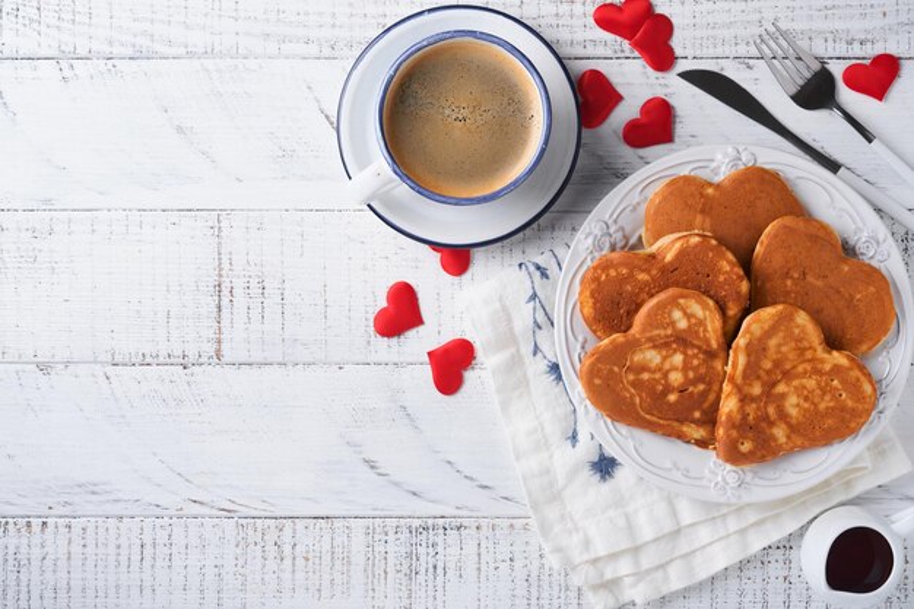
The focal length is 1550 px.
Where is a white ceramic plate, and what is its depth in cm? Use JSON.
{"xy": [684, 456], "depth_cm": 94.7}
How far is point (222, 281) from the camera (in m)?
1.026
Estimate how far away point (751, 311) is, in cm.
94.7
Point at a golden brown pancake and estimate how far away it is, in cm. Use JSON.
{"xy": [659, 275], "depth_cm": 92.8}
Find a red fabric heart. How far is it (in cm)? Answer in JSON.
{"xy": [596, 98], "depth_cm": 99.5}
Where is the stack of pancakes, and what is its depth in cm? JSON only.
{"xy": [710, 333], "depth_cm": 92.6}
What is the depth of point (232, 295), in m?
1.027
